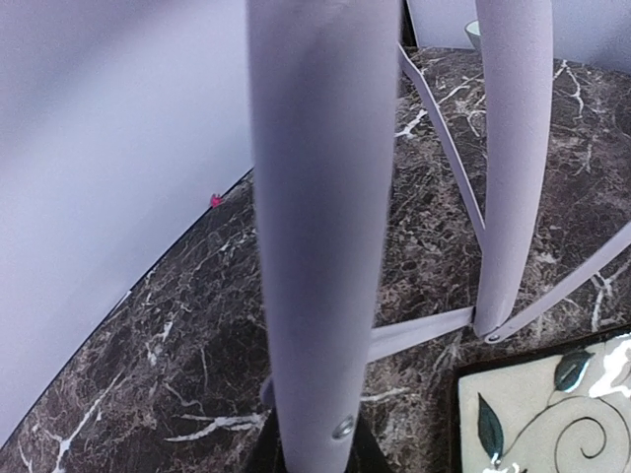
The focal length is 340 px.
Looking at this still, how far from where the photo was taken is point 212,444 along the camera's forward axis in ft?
0.619

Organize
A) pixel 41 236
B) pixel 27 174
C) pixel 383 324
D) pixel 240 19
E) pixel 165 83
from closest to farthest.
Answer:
pixel 383 324 → pixel 27 174 → pixel 41 236 → pixel 165 83 → pixel 240 19

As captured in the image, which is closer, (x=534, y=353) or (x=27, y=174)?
(x=534, y=353)

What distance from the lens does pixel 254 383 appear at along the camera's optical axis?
8.34 inches

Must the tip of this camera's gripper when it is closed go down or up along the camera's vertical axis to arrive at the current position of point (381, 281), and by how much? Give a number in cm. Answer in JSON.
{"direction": "up", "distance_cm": 2.3}

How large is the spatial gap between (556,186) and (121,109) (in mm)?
409

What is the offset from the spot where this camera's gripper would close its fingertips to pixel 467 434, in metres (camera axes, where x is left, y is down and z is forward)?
(-0.076, 0.042, 0.041)

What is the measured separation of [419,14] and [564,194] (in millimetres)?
511

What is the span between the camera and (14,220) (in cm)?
23.9

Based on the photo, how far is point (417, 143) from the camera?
0.325 m

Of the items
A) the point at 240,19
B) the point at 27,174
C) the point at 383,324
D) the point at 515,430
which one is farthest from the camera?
the point at 240,19

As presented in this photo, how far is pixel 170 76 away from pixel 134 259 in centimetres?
20.5

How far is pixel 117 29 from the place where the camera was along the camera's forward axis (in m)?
0.255

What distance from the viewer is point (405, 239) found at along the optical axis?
25.0 centimetres

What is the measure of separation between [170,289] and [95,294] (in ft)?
0.339

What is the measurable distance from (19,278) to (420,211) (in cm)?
38.7

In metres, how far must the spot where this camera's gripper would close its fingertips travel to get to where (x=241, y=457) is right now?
0.127

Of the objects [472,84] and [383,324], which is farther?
[472,84]

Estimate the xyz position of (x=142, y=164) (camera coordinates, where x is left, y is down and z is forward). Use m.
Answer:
(0.174, -0.078, 0.324)

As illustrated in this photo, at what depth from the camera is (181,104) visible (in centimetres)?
33.4

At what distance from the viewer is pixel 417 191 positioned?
11.04 inches

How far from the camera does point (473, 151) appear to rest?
0.290 m

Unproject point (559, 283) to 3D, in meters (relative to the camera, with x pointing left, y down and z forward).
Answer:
(-0.163, 0.029, 0.176)

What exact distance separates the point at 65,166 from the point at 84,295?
5.51 inches

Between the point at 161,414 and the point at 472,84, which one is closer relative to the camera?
the point at 161,414

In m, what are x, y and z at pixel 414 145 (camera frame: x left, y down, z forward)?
(-0.110, -0.094, 0.326)

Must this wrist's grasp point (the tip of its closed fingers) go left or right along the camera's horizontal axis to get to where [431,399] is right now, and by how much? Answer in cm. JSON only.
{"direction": "right", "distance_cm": 6.7}
